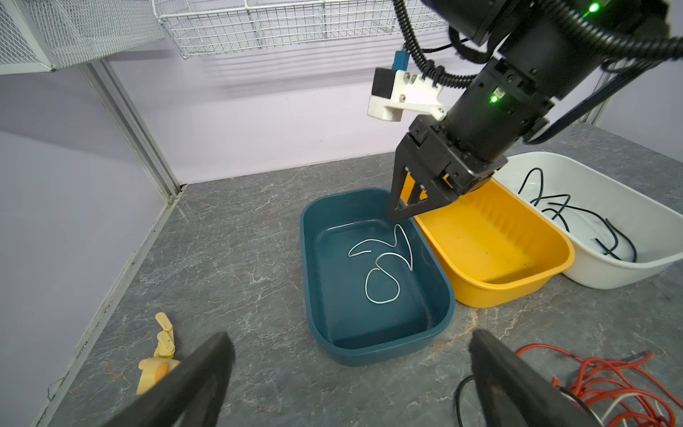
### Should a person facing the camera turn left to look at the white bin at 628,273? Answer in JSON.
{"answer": "yes"}

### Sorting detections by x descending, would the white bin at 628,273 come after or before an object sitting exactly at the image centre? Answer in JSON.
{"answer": "before"}

